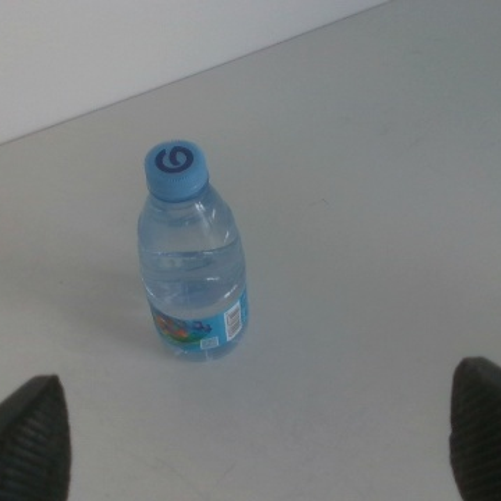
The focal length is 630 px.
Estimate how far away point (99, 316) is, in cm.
46.7
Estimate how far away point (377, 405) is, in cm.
41.1
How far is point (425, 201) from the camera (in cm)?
52.4
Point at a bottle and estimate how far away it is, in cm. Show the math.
Position in the image: (194, 258)
Edges: (139, 253), (239, 239)
Apparent span = sqrt((239 - 139)^2 + (253 - 239)^2) = 101 px
Physical span: about 6.2 cm
Distance from the camera = focal length * physical span / apparent span = 630 * 6.2 / 101 = 38.7 cm
